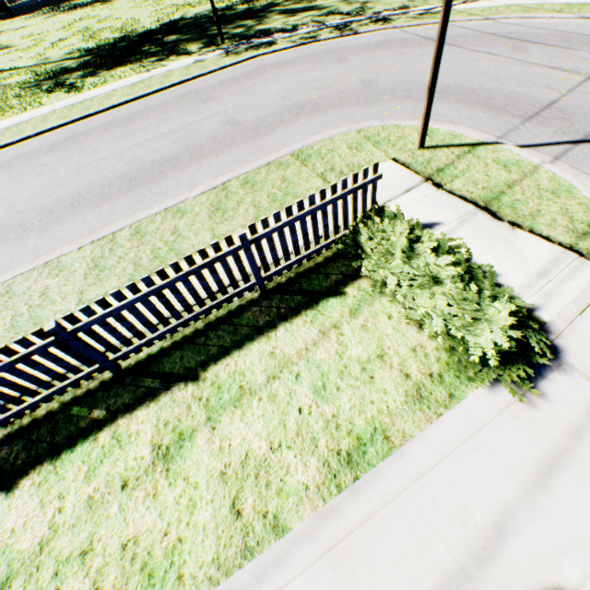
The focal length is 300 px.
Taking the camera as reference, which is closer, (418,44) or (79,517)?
(79,517)

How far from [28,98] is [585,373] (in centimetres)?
2311

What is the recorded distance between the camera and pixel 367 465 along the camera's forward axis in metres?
3.25

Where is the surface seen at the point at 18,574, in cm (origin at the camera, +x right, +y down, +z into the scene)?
(-293, 297, 313)

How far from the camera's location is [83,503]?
345 cm

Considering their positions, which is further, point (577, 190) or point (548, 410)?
point (577, 190)

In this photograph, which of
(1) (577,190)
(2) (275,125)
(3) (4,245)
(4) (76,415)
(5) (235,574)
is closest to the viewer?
(5) (235,574)

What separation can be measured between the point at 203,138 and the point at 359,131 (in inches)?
186

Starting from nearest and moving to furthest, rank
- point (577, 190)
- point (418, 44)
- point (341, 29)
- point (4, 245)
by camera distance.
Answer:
1. point (577, 190)
2. point (4, 245)
3. point (418, 44)
4. point (341, 29)

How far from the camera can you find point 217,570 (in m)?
2.91

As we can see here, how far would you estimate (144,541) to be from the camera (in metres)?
3.14

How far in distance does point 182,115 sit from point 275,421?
11.1 m

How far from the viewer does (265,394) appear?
3.91 metres

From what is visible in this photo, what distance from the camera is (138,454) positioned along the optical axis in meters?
3.69

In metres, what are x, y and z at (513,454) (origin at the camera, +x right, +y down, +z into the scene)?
(2.30, 1.68, 3.11)

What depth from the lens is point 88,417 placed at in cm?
409

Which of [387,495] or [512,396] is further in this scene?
[512,396]

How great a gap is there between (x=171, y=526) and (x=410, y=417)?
9.57 feet

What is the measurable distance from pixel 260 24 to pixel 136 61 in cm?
744

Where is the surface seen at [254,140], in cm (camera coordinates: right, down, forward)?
(-114, -441, 842)

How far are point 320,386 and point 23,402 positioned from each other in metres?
4.03

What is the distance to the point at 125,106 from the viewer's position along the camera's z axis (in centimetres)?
1204

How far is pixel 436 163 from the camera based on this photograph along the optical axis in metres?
6.26
